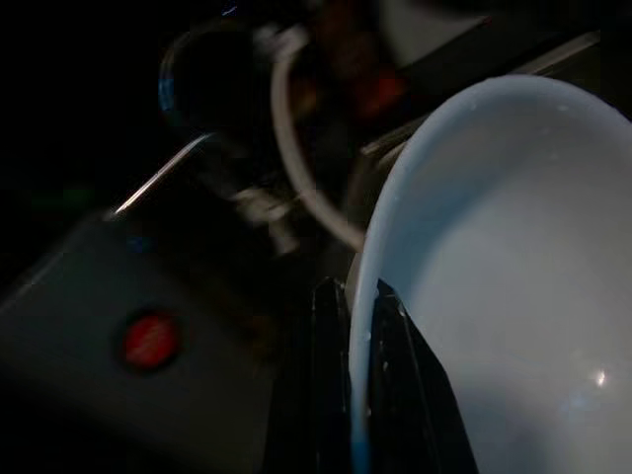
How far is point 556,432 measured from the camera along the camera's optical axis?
13.4cm

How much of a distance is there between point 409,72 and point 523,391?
840 mm

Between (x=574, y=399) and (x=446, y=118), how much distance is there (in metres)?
0.112

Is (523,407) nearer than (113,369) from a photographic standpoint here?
Yes

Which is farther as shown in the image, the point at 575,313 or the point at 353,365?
the point at 575,313

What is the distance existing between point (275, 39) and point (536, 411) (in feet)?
1.527

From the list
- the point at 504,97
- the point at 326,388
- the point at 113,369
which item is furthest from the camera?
the point at 113,369

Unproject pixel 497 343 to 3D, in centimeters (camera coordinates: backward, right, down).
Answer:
(-13.4, 6.0, 3.7)

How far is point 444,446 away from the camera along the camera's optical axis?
6.2 cm

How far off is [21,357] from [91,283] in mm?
55

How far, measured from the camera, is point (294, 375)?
0.071m

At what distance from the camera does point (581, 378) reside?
0.453ft

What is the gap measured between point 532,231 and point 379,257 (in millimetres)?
84

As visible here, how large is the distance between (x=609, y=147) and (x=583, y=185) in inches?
0.57

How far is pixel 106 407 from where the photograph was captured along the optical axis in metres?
0.263

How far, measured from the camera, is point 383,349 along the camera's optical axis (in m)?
0.073

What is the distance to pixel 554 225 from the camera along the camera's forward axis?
5.41 inches

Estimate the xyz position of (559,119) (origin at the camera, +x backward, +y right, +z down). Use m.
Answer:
(-0.113, 0.068, -0.032)

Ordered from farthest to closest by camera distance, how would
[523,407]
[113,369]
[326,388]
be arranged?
[113,369]
[523,407]
[326,388]

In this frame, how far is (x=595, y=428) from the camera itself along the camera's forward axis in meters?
0.134

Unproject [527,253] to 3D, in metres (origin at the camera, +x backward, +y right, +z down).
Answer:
(-0.138, 0.072, 0.007)

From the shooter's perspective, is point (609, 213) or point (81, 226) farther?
point (81, 226)

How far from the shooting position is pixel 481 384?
0.428ft
